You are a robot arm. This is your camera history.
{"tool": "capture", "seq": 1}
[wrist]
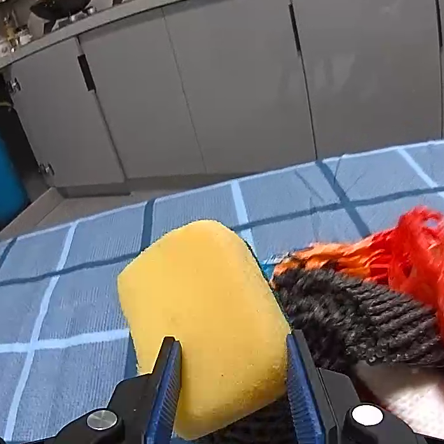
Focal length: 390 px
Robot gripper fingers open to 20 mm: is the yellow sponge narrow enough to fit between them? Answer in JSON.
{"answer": false}
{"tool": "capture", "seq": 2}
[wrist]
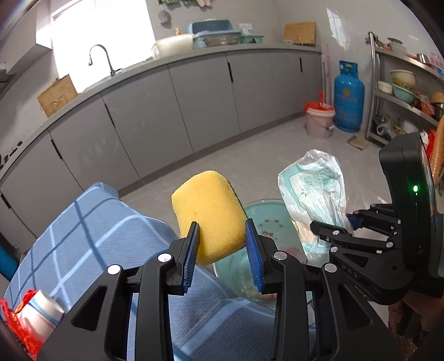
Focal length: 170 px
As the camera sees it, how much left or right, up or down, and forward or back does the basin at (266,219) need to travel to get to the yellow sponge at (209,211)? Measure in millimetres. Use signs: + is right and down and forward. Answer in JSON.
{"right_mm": -112, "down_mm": -62, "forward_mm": -249}
